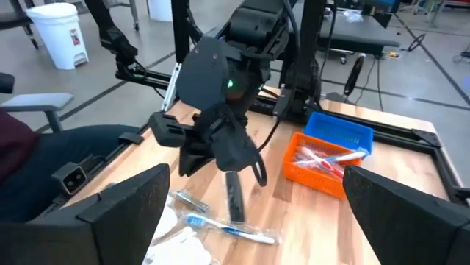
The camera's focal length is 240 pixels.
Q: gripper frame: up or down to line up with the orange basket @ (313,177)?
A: down
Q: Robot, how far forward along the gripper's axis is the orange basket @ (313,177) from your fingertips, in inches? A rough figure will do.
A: 13 in
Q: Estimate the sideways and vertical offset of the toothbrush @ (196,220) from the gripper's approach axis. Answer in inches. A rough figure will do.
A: left 3 in, down 9 in
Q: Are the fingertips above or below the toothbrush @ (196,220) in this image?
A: above
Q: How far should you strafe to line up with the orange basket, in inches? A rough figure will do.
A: right 6 in
